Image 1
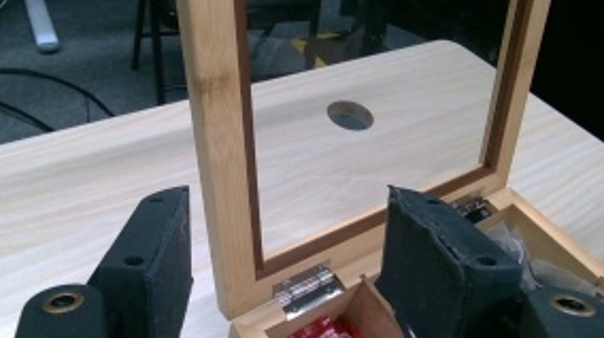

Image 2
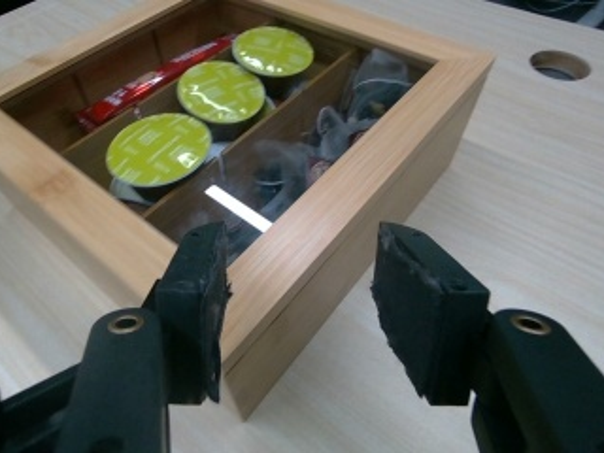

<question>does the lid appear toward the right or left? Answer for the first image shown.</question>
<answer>right</answer>
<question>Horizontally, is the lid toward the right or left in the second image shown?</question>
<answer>left</answer>
